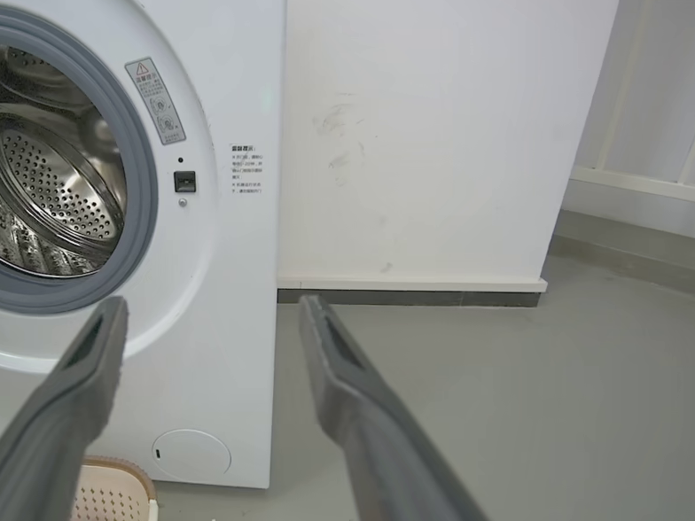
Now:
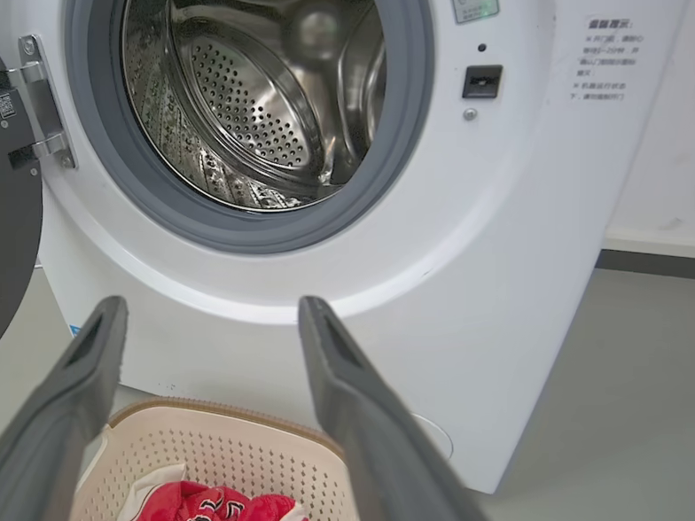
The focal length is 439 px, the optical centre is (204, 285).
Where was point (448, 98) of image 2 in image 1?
[167, 192]
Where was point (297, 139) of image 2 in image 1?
[104, 215]
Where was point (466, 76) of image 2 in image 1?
[175, 178]
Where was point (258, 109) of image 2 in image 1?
[67, 190]
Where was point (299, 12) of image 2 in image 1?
[90, 117]
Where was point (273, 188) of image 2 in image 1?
[85, 257]
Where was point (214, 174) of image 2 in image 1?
[29, 247]
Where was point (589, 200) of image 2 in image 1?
[261, 256]
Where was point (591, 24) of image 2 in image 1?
[233, 148]
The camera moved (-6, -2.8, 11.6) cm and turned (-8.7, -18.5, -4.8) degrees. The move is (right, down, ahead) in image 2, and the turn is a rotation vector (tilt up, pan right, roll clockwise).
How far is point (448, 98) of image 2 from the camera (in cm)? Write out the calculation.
Same point in image 1: (167, 192)
Lens distortion: small
Corrected for the turn = (167, 192) rotated by (8.7, 18.5, 4.8) degrees = (324, 118)
Shift in x = 324 − 448 = -124 px
Pixels from centre = 324 − 204 = 120 px
Depth = (focal length × move right − pixels from centre × move ahead) ÷ shift = (439 × (-6) − 120 × 11.6) ÷ (-124) = (-2634 − 1392) ÷ (-124) = -4026 ÷ (-124) = 32.5 cm
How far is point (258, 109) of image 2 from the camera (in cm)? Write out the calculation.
Same point in image 1: (67, 190)
Lens distortion: small
Corrected for the turn = (67, 190) rotated by (8.7, 18.5, 4.8) degrees = (221, 117)
Shift in x = 221 − 258 = -37 px
Pixels from centre = 221 − 204 = 17 px
Depth = (focal length × move right − pixels from centre × move ahead) ÷ shift = (439 × (-6) − 17 × 11.6) ÷ (-37) = (-2634 − 197.2) ÷ (-37) = -2831.2 ÷ (-37) = 76.5 cm
